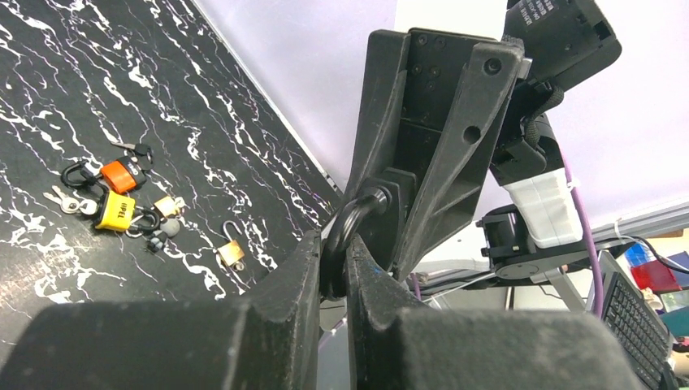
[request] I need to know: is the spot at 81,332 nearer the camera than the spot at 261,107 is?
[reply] yes
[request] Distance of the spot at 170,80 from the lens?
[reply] approx. 24.7 inches
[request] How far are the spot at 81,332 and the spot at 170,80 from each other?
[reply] approx. 27.4 inches
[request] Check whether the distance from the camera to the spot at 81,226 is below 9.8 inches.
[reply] no
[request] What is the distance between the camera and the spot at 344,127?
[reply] approx. 31.5 inches
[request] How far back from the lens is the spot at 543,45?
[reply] approx. 8.8 inches
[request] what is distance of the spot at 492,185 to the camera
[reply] approx. 28.5 inches
